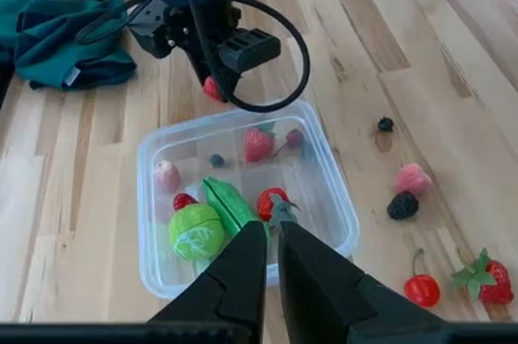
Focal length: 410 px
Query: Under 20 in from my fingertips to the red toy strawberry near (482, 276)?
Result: Yes
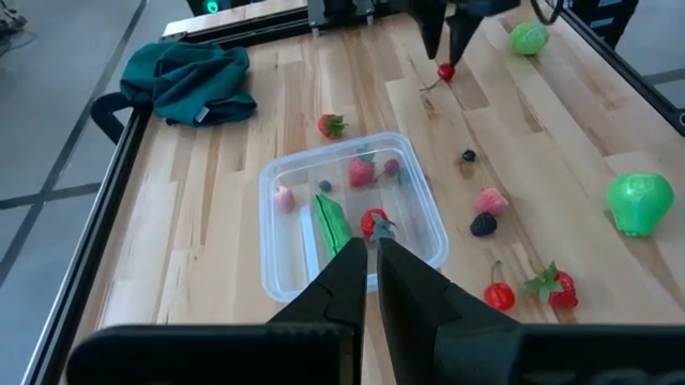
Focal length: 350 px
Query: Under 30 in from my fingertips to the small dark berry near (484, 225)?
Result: Yes
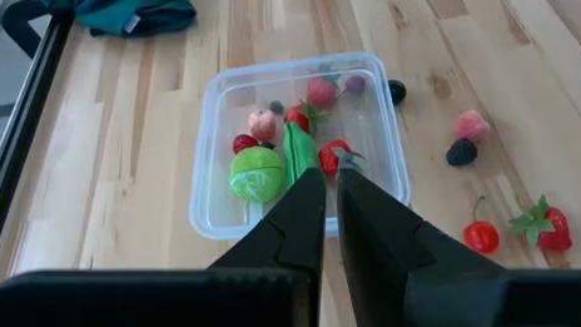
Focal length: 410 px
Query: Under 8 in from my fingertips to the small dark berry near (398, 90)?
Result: No
